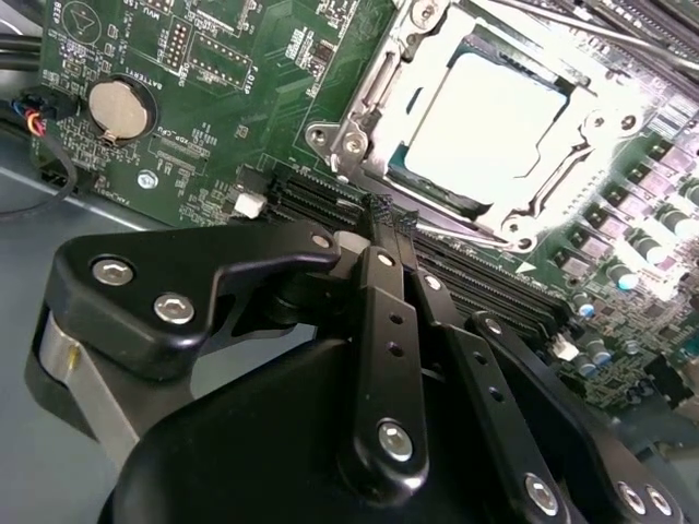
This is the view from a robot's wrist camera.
Q: How far into the scene is the surface at column 379, row 36, counting from the camera?
A: 139 mm
Q: Could you estimate how far the surface at column 668, row 85 is from the camera?
A: 143 mm
Q: I need to know: is the surface at column 616, row 165 over 300 mm from the camera? Answer yes or no.
A: No
Q: Pick the farther one: the surface at column 649, row 254 or the surface at column 208, row 485.
A: The surface at column 649, row 254
Q: Distance of the surface at column 246, row 336 from the lens?
A: 103 mm
Q: The surface at column 514, row 448: less than 100 mm from camera? Answer yes or no.
A: Yes
